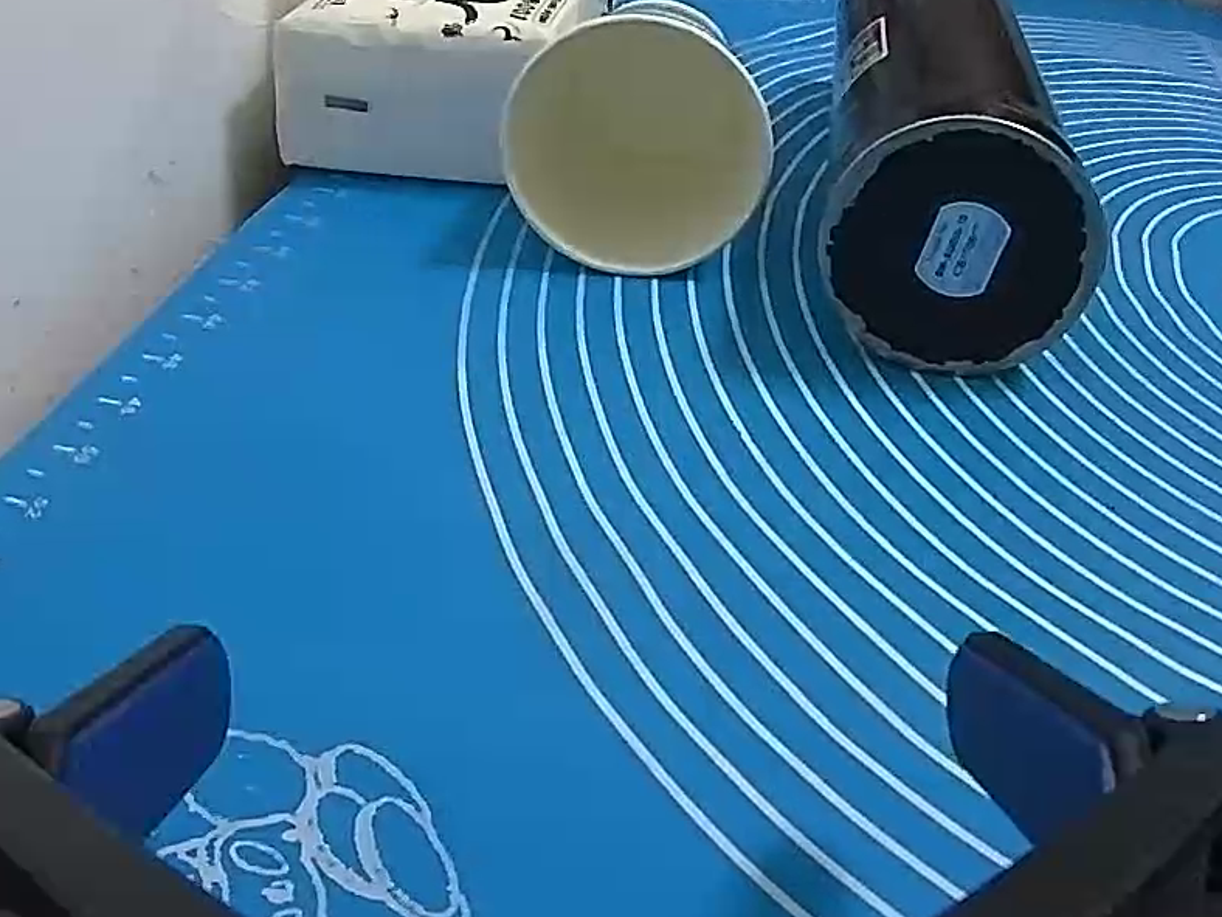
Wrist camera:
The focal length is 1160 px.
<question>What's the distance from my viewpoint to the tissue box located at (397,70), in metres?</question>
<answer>The tissue box located at (397,70) sits 0.340 metres from the camera.</answer>
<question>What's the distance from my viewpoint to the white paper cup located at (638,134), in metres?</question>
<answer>The white paper cup located at (638,134) sits 0.299 metres from the camera.</answer>
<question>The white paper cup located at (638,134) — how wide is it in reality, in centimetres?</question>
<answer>To grasp the white paper cup located at (638,134), the gripper must open about 7.1 centimetres.</answer>
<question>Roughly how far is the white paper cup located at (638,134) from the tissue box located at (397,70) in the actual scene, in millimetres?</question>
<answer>Taking depth into account, the white paper cup located at (638,134) and the tissue box located at (397,70) are 87 millimetres apart.</answer>
